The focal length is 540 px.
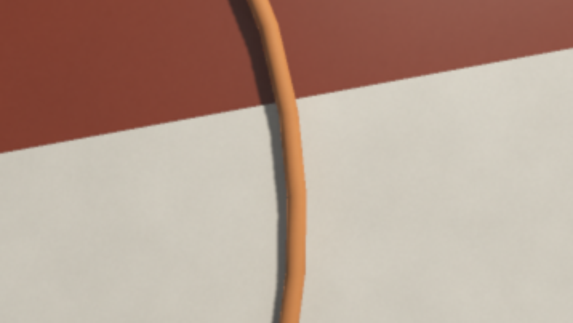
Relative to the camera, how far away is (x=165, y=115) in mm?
167

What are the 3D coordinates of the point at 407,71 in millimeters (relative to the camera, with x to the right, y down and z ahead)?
(36, -27, 173)

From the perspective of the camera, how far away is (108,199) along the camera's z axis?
0.539 ft

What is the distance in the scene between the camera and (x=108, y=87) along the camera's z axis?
0.166m

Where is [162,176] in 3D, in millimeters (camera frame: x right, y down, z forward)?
(-39, 5, 166)

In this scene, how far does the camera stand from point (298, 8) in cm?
17.1

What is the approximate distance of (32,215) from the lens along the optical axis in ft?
0.533

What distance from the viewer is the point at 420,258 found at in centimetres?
17.0

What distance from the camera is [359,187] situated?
17.0cm

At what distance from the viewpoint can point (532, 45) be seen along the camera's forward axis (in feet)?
0.575

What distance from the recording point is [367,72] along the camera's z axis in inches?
6.77
